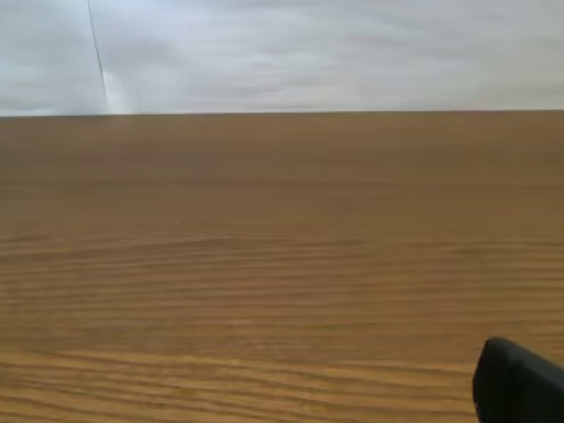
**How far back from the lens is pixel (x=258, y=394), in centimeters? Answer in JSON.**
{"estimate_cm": 29}

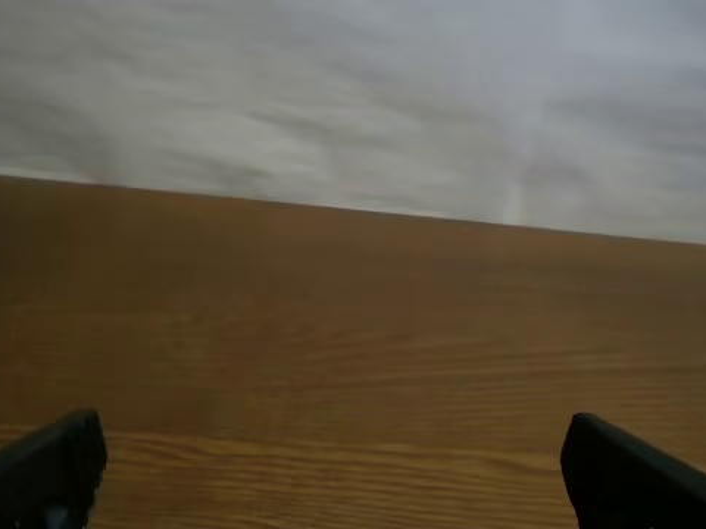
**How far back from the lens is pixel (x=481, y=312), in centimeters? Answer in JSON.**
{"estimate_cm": 47}

